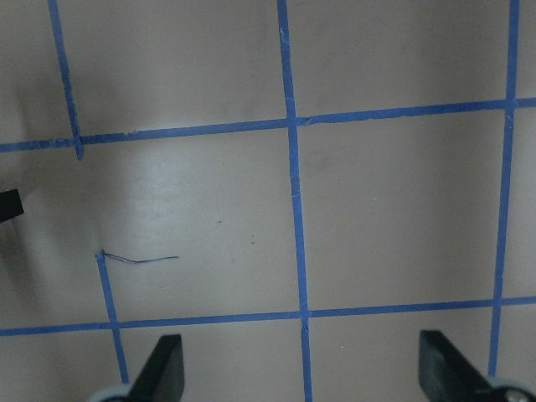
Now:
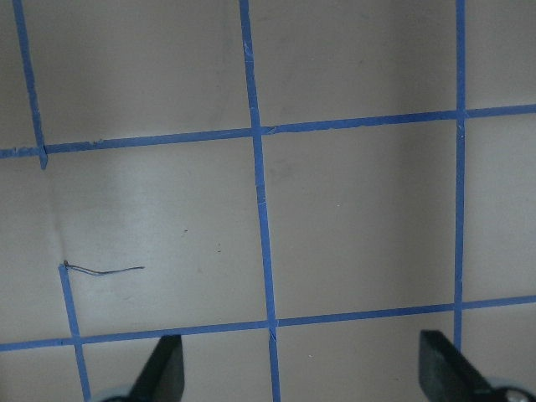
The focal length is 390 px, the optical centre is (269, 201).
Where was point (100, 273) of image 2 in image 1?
[135, 262]
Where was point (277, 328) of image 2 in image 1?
[310, 319]
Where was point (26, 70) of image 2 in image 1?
[61, 61]
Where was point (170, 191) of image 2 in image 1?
[204, 182]
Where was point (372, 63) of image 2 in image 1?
[416, 49]
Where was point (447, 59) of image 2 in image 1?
[498, 44]
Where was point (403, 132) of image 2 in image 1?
[446, 123]
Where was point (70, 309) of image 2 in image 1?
[108, 296]
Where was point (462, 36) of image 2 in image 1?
[516, 19]
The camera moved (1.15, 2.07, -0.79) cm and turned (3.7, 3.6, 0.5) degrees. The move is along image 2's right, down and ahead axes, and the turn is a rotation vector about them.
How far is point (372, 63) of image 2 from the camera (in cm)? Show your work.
In image 1: (416, 49)
Lens distortion: small
With the camera's turn undone = (416, 49) rotated by (-3.7, -3.6, -0.5) degrees = (385, 79)
Shift in y = 79 − 63 = 16 px
Pixels from centre = 79 − 201 = -122 px
Depth = (focal length × move down − pixels from centre × move ahead) ÷ shift = (390 × 2.07 − (-122) × (-0.79)) ÷ 16 = (807.3 − 96.38) ÷ 16 = 710.92 ÷ 16 = 44.4 cm
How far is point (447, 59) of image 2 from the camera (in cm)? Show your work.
In image 1: (498, 44)
Lens distortion: small
With the camera's turn undone = (498, 44) rotated by (-3.7, -3.6, -0.5) degrees = (460, 75)
Shift in y = 75 − 59 = 16 px
Pixels from centre = 75 − 201 = -126 px
Depth = (focal length × move down − pixels from centre × move ahead) ÷ shift = (390 × 2.07 − (-126) × (-0.79)) ÷ 16 = (807.3 − 99.54) ÷ 16 = 707.76 ÷ 16 = 44.2 cm
